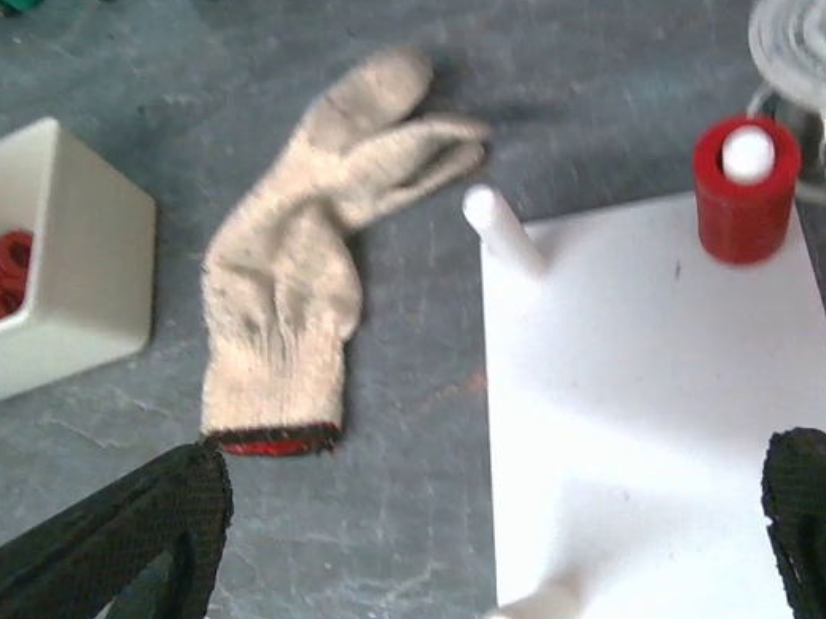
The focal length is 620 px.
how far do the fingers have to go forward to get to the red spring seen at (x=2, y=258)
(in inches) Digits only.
8.9

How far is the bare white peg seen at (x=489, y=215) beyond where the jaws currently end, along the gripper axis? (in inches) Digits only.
4.3

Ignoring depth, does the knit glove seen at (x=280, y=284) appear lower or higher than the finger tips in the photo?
higher

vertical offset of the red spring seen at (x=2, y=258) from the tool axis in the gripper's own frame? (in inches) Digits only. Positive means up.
-3.2

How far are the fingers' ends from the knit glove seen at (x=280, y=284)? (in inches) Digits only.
7.7

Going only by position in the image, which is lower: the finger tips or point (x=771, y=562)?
point (x=771, y=562)

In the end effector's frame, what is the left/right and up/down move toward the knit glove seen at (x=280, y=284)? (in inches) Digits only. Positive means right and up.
[-3.5, -2.4]

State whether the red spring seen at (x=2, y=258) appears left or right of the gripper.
left

